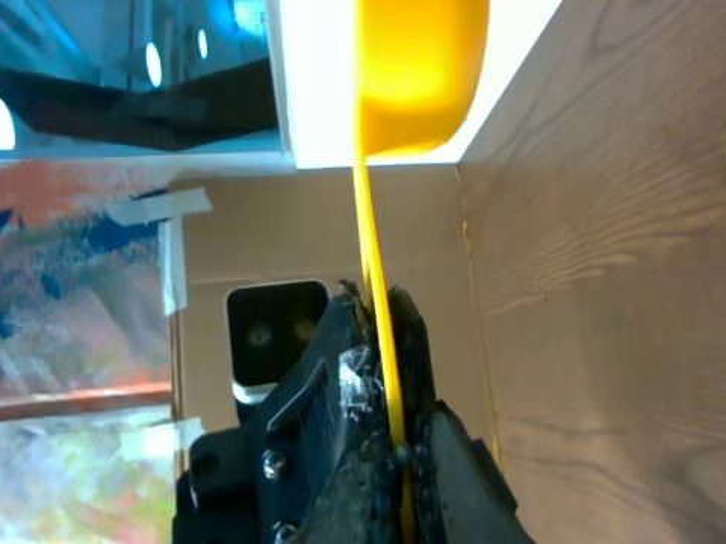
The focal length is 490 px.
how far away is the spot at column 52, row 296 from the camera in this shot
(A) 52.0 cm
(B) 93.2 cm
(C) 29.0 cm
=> B
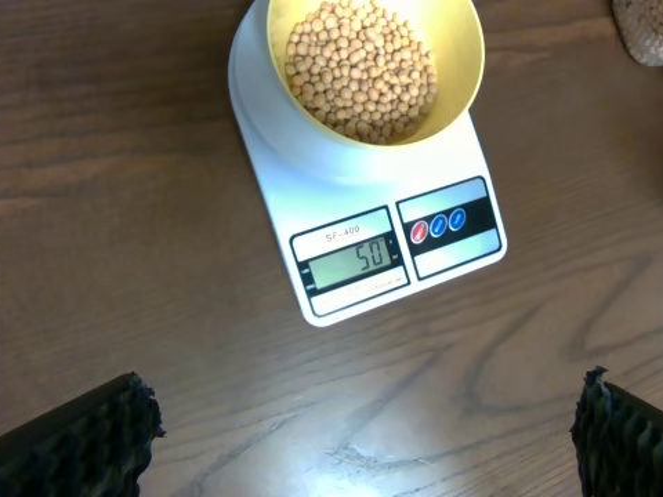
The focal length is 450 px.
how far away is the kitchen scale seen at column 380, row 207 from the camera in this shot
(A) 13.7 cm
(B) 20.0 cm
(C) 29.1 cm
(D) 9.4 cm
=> C
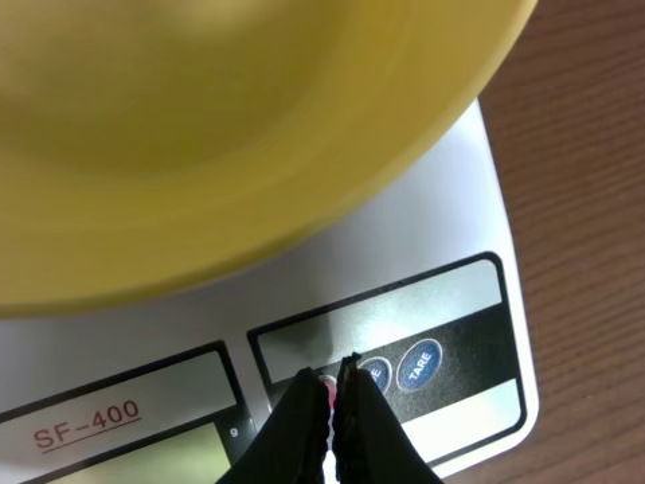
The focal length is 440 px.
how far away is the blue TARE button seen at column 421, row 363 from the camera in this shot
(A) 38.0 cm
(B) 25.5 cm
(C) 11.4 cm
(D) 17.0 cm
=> C
